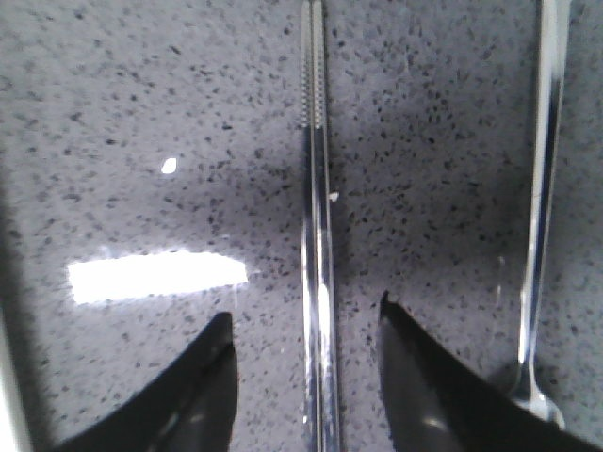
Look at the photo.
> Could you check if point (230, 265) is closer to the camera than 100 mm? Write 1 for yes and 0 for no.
0
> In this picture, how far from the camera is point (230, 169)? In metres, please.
0.162 m
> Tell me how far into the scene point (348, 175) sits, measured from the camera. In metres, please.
0.161 m
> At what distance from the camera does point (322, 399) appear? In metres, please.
0.175 m
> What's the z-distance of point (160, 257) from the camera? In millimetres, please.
169 mm
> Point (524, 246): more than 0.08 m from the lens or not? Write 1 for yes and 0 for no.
1
